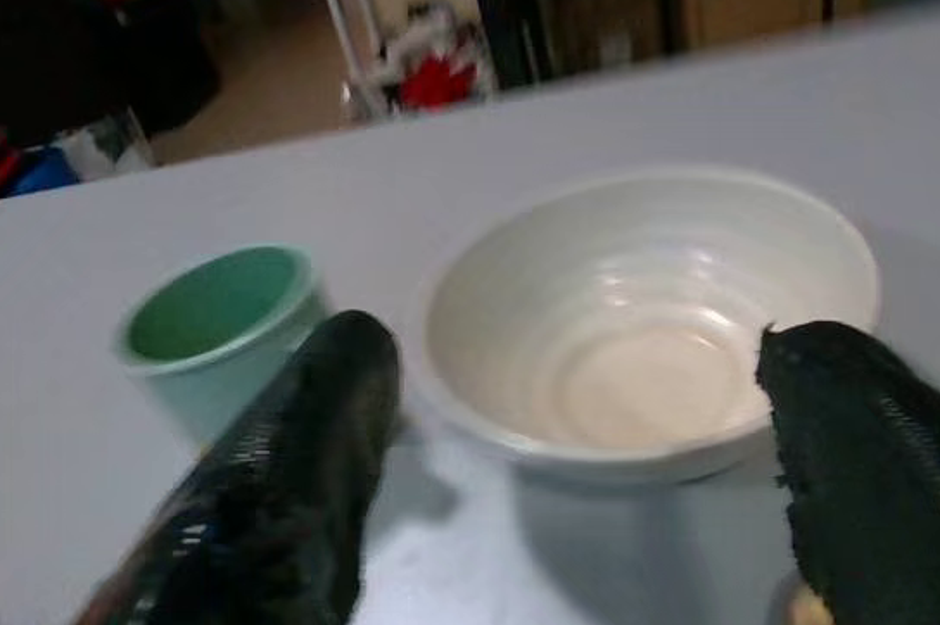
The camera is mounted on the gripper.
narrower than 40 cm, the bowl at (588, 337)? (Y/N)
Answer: Y
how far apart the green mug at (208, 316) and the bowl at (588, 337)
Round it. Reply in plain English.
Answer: 17 cm
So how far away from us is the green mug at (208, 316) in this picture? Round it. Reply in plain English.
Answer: The green mug at (208, 316) sits about 32 cm away.
